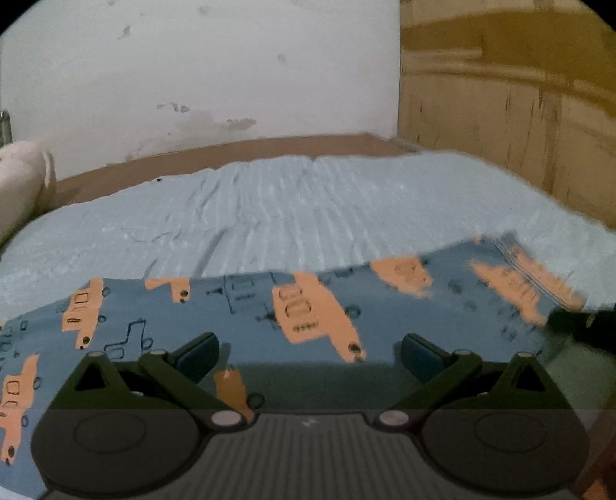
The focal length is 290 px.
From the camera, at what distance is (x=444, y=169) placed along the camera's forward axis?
51.3 centimetres

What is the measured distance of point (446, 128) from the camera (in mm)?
965

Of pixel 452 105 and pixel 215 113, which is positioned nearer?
pixel 452 105

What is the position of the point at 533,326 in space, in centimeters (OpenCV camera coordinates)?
(16.7, 4.6, 16.1)

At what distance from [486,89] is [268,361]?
1.04 m

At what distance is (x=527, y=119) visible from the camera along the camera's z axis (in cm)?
56.3

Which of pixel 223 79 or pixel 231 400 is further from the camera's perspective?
pixel 223 79

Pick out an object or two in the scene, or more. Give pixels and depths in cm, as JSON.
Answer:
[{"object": "pants", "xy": [308, 308], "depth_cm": 19.5}, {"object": "pale blue ribbed bedspread", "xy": [308, 208], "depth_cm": 35.8}, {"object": "stained white wall", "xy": [200, 77], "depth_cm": 104.0}]

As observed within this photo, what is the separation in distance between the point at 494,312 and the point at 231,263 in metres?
0.23

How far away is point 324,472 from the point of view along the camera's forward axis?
4.0 centimetres

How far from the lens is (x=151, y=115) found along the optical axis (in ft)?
3.54

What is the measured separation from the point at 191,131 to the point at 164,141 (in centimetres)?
14.7

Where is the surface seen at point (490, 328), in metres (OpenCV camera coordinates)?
(0.123, 0.043, 0.163)

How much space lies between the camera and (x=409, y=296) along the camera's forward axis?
0.653 feet

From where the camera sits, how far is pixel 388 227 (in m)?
0.31

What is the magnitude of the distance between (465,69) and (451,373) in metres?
1.13

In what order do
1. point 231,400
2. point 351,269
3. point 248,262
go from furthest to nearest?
point 248,262 → point 351,269 → point 231,400

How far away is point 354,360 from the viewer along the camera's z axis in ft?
0.52
